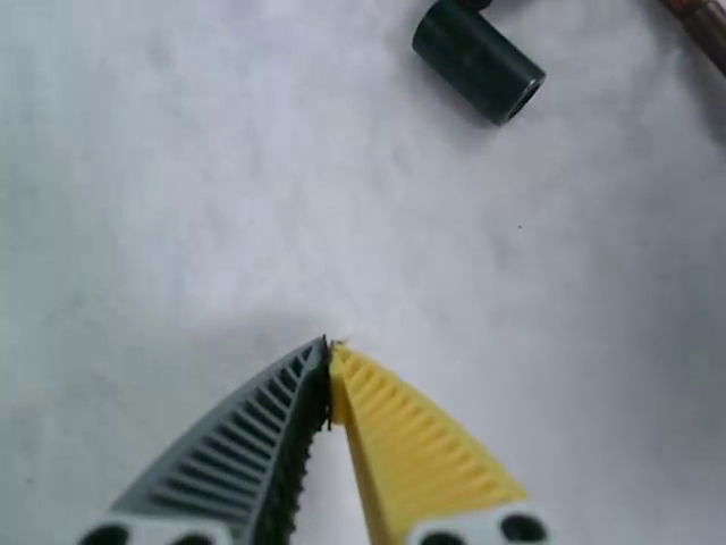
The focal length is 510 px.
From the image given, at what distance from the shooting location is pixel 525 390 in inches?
5.27

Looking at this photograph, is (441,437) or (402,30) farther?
(402,30)

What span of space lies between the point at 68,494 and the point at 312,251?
9.1 centimetres

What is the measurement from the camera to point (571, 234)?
0.449 feet

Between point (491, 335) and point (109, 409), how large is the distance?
10.3 centimetres

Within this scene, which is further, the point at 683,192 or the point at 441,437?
the point at 683,192

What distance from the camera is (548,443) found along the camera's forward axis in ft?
0.435

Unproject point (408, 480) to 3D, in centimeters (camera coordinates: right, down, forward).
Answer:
(0.9, 3.6, 8.6)

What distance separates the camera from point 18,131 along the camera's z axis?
0.477 ft

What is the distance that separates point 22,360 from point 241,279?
6.3cm

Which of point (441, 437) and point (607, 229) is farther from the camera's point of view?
point (607, 229)

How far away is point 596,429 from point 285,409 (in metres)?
0.083

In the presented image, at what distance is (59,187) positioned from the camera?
0.470 feet

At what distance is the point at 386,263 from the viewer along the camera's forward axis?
0.138m

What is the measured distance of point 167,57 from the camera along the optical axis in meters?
0.146

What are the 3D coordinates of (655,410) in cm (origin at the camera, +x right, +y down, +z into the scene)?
(7.7, 3.7, 13.2)

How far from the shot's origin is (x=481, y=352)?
0.443ft

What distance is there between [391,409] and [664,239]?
0.291ft

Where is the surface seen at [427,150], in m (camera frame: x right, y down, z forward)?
(0.020, -0.032, 0.140)

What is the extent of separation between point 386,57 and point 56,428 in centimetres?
13.4

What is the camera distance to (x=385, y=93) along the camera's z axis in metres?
0.142
